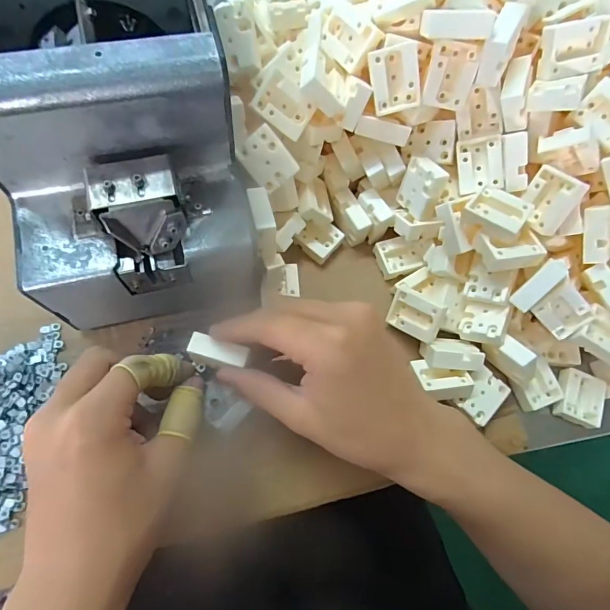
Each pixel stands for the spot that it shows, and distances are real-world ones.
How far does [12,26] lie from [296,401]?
0.254 metres

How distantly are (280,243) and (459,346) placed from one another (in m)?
0.143

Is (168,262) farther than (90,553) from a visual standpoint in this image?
Yes

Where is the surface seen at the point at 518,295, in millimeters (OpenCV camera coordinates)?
(137, -6, 266)

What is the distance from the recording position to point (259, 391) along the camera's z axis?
225 mm

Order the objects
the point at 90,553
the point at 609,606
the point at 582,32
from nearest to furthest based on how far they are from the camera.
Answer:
1. the point at 90,553
2. the point at 609,606
3. the point at 582,32

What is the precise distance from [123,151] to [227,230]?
66 millimetres

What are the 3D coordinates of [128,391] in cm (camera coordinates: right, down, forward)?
(-8.7, 4.3, 20.1)

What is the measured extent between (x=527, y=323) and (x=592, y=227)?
75mm

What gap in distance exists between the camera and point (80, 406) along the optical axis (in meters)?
0.184

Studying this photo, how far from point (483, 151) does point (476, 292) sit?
95 millimetres

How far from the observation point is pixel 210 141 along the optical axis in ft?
0.740

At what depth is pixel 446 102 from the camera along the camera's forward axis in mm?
261

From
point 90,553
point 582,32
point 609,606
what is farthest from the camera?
point 582,32

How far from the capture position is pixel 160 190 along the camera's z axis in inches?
8.19

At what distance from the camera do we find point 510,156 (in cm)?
26.5

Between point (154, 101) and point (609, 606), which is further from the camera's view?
point (609, 606)

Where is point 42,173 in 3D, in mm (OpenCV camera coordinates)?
(-137, -68, 214)

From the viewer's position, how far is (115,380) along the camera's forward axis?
199mm

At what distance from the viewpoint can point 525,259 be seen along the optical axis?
259 millimetres

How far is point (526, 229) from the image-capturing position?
26.9 cm

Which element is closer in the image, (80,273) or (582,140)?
(80,273)

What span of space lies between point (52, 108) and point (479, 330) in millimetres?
269
